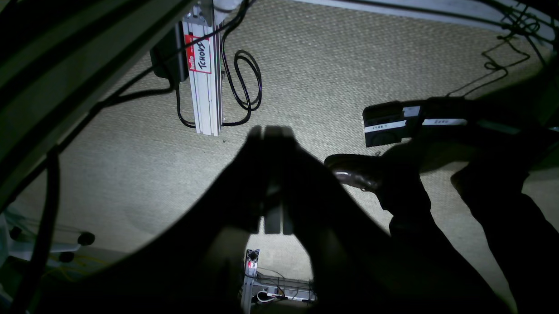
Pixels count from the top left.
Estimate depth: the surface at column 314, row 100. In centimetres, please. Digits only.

63.3

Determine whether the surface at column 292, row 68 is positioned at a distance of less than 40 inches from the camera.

Yes

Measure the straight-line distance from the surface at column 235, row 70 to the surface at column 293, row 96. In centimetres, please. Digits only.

15.5

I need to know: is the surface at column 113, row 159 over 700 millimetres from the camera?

Yes

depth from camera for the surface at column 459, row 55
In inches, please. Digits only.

21.4

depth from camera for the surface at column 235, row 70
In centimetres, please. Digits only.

58.9

